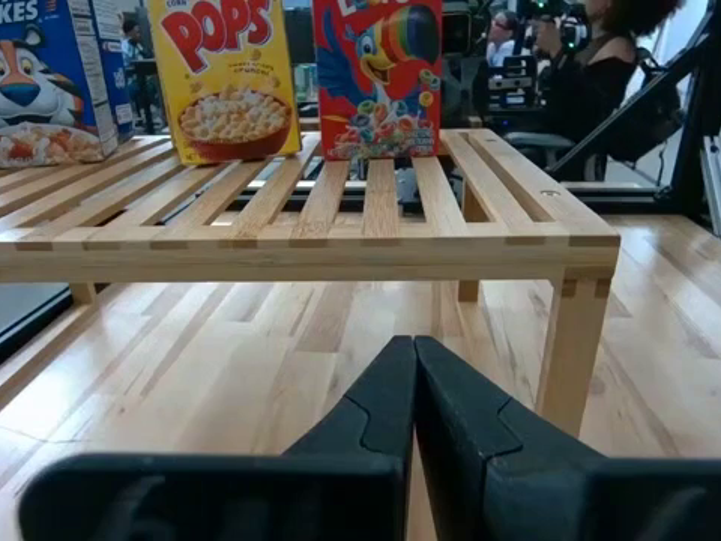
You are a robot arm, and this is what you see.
What's the range from the camera to the surface at (211, 341), in centimetres?
Answer:
about 43.5 centimeters
What's the distance to the surface at (388, 268) from the camera position, in centimetres?
Answer:
about 18.5 centimeters
In this picture, how far from the camera is the surface at (521, 170), in centimetres?
Answer:
about 26.9 centimeters
What distance is the surface at (212, 392) from the camera at, in centimetres?
Answer:
about 36.8 centimeters
what is distance between the surface at (546, 217) and the surface at (521, 170)
In centimetres, please.
Answer:
about 7.5 centimeters
